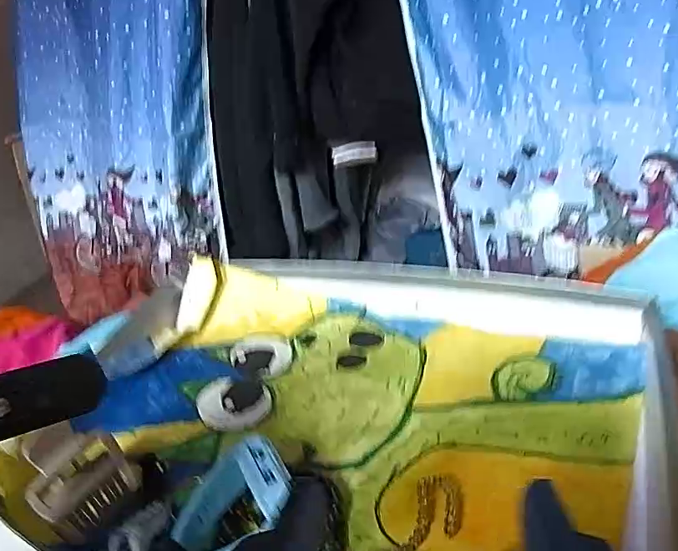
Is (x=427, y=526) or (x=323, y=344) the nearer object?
(x=427, y=526)

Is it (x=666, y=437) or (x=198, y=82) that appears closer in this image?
(x=666, y=437)

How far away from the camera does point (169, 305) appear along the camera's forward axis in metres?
0.392

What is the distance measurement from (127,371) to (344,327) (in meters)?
0.159

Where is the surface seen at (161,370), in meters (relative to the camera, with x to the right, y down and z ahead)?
(-0.130, 0.064, 0.353)

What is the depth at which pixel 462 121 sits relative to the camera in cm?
72.1

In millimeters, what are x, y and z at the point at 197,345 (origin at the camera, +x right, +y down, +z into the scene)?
(-106, 49, 372)

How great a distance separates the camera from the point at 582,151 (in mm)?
687

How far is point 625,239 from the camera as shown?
2.220 ft

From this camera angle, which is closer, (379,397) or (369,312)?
(379,397)

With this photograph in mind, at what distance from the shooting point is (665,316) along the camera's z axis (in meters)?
0.293

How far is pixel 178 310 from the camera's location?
1.296 feet

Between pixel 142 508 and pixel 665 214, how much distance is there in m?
0.711

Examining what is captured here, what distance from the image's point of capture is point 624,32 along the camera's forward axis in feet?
1.905

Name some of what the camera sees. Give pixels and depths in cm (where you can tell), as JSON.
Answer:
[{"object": "light blue box", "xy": [239, 488], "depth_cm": 20.9}, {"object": "white shallow tray", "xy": [660, 447], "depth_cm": 19.2}, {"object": "cream comb clip", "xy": [79, 481], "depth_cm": 23.0}, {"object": "gold chain", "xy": [427, 499]}]

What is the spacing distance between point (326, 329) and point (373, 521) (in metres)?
0.158

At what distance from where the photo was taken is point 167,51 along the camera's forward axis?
0.841 m

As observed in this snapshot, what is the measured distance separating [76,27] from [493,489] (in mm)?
1209
